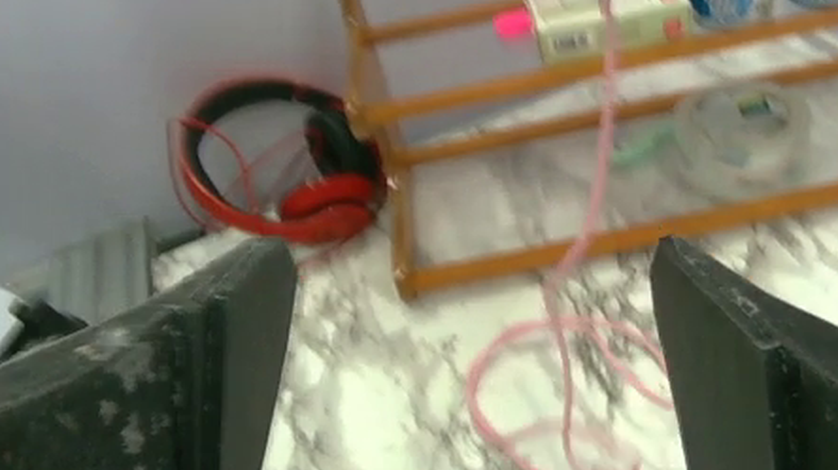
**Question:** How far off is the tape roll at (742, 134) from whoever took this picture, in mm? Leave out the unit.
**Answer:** 612

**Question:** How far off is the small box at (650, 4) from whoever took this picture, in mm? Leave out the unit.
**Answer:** 534

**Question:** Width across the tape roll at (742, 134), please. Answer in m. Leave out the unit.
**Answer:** 0.103

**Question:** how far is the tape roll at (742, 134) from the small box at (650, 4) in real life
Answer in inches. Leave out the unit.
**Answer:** 6.0

